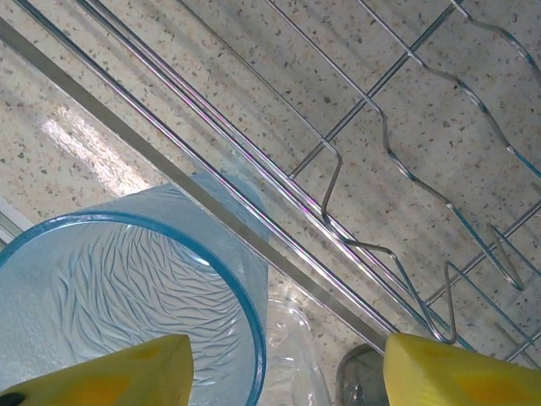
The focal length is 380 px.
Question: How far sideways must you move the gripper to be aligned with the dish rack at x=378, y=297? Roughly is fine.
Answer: 6 cm to the right, approximately.

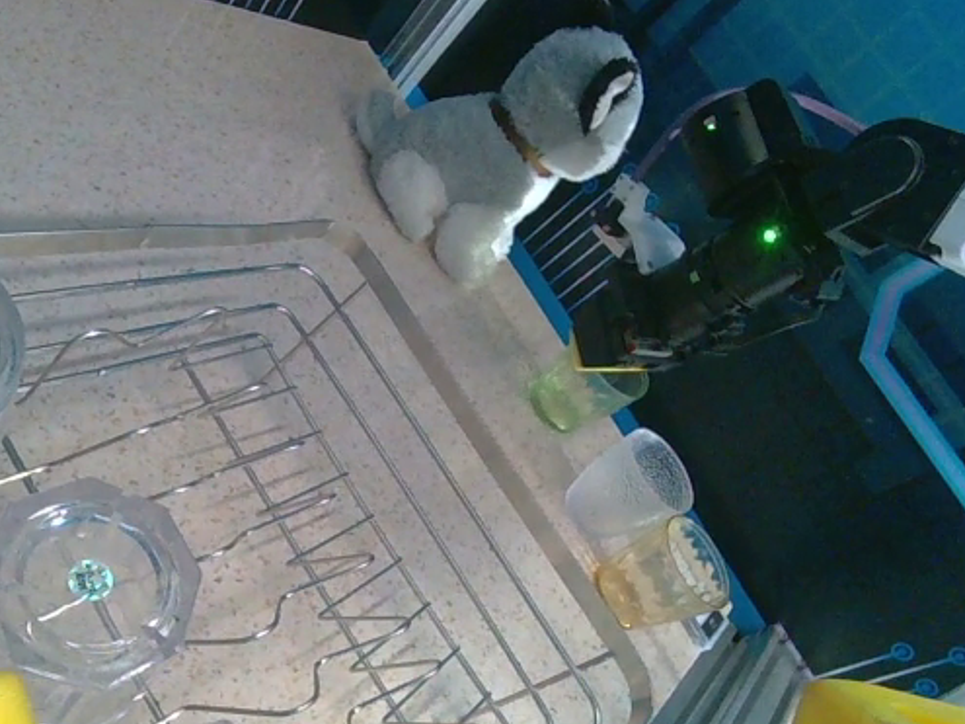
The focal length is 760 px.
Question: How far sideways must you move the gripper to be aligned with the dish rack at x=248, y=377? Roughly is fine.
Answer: 10 cm to the left, approximately.

